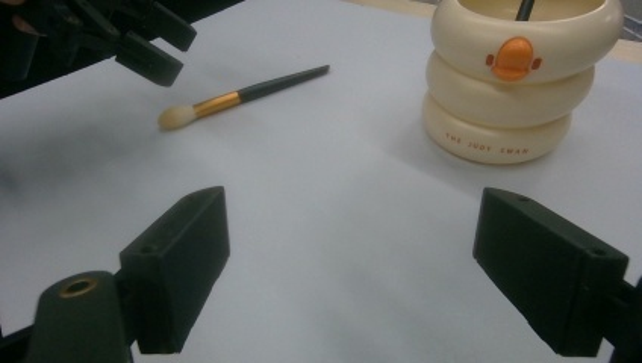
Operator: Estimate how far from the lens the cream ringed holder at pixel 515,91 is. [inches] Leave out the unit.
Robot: 7.5
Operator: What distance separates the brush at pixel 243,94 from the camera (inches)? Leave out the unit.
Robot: 13.0
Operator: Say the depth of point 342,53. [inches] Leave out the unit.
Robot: 15.4
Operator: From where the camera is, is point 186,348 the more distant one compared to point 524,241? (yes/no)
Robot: Yes.
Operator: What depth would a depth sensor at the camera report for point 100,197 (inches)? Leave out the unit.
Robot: 10.4
